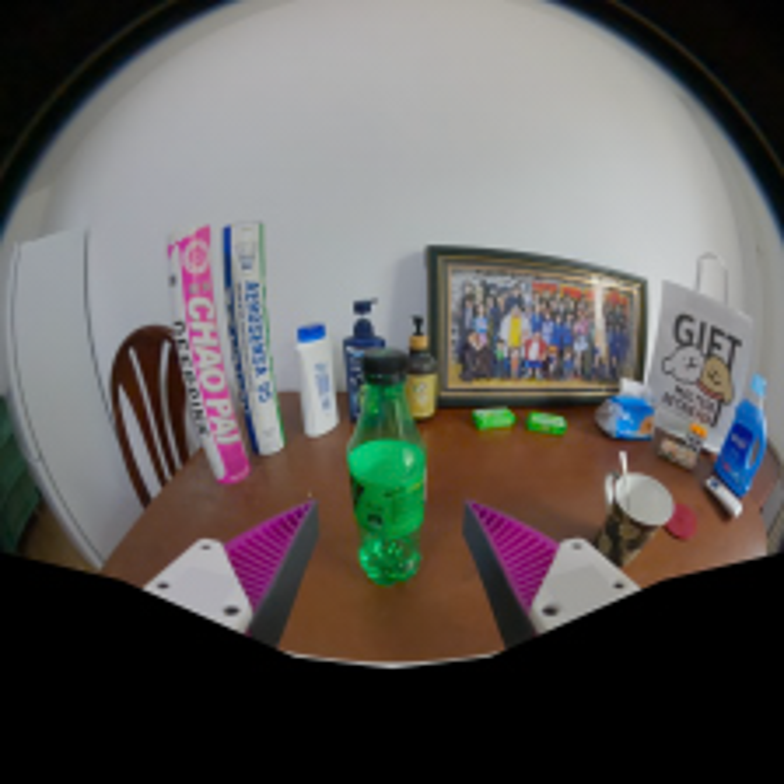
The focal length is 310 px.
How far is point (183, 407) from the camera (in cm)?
67.7
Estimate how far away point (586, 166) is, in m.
0.498
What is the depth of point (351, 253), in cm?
64.8
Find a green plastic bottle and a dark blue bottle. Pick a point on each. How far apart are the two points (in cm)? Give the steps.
Green plastic bottle: pixel (386, 460), depth: about 22.0 cm
Dark blue bottle: pixel (362, 337), depth: about 55.4 cm
Gap across the image: about 15.7 cm
Depth gap = 55.4 - 22.0 = 33.4 cm
Total distance = sqrt(gap across the image^2 + depth gap^2) = sqrt(15.7^2 + 33.4^2) = 36.9 cm
